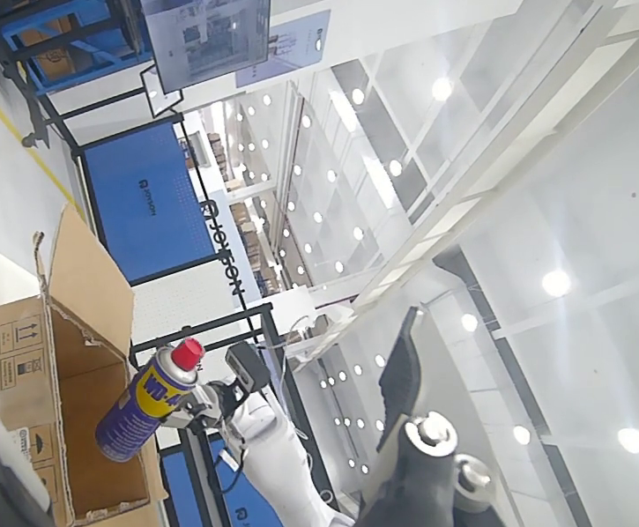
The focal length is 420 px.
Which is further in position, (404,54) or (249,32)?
(404,54)

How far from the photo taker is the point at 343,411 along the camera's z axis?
22.857ft

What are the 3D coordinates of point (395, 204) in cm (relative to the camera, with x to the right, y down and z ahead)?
(109.3, -87.9, 689.0)

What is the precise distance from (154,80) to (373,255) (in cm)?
480.5

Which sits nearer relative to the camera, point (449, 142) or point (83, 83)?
point (83, 83)

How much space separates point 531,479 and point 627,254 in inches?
165.80

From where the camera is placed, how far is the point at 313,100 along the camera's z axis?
20.047 feet

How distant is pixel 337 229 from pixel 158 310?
164.59 inches

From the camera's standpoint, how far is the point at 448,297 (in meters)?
8.266

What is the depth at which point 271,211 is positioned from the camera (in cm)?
684.2

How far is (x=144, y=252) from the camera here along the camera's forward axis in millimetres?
3544

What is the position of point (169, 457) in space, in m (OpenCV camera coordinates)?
(-1.138, 1.534, 3.063)

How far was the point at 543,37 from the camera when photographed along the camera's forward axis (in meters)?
6.001

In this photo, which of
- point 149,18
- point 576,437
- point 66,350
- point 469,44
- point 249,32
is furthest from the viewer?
point 576,437

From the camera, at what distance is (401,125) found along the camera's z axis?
6.801 meters

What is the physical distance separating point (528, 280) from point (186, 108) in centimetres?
601.7

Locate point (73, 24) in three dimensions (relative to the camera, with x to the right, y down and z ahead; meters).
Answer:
(-1.692, -1.723, 2.724)

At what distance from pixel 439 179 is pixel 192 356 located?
679.2 cm

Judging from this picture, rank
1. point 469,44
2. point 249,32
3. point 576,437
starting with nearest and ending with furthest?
point 249,32, point 469,44, point 576,437

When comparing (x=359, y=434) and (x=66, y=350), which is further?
(x=359, y=434)

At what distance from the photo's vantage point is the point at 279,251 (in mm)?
7007

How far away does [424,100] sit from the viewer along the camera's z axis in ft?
21.491

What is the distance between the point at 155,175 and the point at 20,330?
375.4cm
